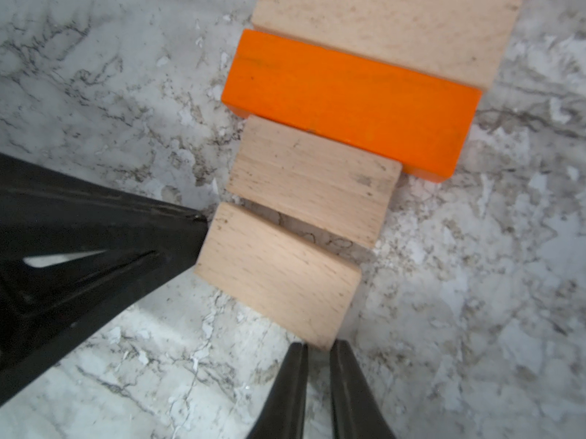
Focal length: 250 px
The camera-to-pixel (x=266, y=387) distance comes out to 4.0 inches.
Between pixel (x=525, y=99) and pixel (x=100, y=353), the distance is 8.0 inches.
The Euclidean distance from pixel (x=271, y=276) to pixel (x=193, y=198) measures 2.0 inches.
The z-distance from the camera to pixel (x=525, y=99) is 3.2 inches.
